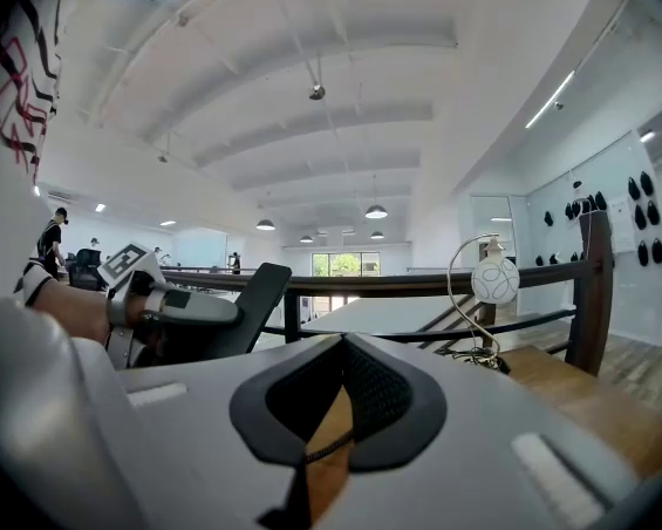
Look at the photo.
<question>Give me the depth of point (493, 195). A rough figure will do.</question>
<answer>Point (493, 195) sits about 267 centimetres away.</answer>
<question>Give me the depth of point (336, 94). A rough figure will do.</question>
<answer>Point (336, 94) sits about 235 centimetres away.</answer>
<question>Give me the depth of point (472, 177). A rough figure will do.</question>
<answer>Point (472, 177) sits about 193 centimetres away.</answer>
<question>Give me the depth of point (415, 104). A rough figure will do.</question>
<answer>Point (415, 104) sits about 237 centimetres away.</answer>
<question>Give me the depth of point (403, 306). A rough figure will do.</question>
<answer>Point (403, 306) sits about 208 centimetres away.</answer>
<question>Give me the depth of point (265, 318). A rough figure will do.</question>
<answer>Point (265, 318) sits about 17 centimetres away.</answer>
